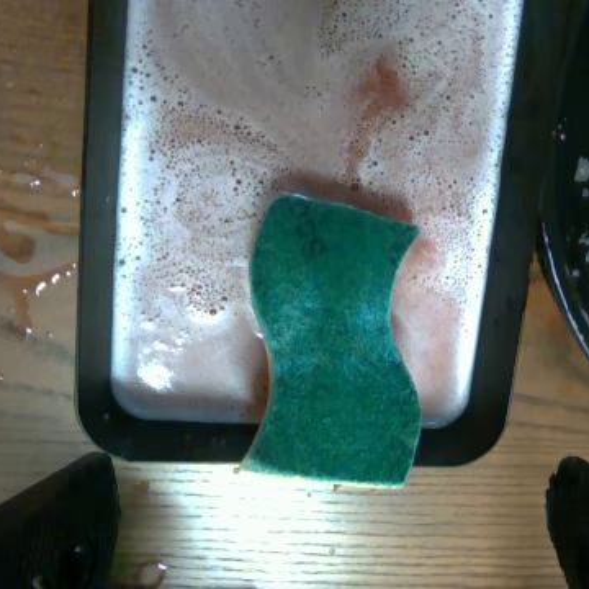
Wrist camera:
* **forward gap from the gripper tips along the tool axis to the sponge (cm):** 12.8
